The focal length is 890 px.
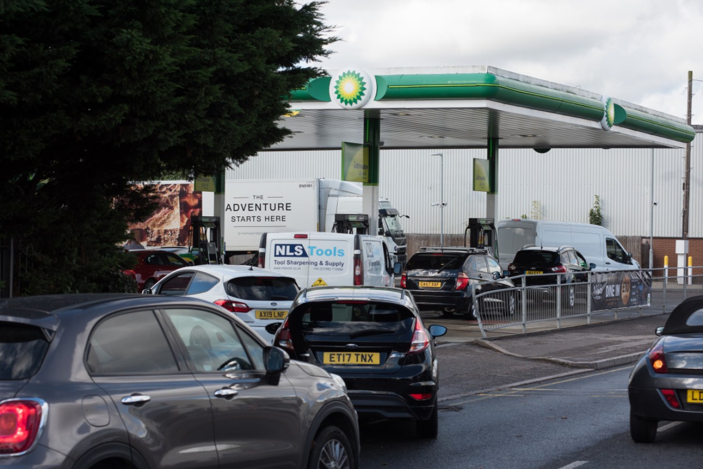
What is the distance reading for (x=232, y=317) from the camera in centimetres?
552

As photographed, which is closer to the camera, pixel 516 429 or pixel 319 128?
pixel 516 429

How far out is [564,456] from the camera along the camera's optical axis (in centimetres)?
782

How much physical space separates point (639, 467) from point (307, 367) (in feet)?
10.5

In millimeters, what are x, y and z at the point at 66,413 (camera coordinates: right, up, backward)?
(-1271, -799, -3988)

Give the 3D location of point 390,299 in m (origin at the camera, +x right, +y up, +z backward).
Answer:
(0.36, -0.60, -8.27)

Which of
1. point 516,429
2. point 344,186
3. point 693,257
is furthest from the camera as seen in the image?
point 693,257

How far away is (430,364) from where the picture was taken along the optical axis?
8211 millimetres

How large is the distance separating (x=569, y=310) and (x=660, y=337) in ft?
36.0

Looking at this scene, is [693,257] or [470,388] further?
[693,257]

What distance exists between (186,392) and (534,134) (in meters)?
26.1

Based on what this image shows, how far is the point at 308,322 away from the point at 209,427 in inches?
139

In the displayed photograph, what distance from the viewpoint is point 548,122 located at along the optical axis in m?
26.0

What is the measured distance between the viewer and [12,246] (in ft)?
36.7

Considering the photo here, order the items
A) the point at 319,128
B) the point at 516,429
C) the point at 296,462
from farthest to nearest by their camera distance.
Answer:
the point at 319,128 → the point at 516,429 → the point at 296,462

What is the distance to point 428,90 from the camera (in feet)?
74.1

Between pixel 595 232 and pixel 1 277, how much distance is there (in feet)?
83.1

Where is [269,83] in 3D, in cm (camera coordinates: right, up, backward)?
(-106, 194, -1148)

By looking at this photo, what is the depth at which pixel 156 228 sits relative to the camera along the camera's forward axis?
137 feet

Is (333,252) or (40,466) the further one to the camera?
(333,252)

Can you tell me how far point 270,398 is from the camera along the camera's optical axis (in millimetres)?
5328

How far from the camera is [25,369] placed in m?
4.12

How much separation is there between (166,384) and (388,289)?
14.6 feet
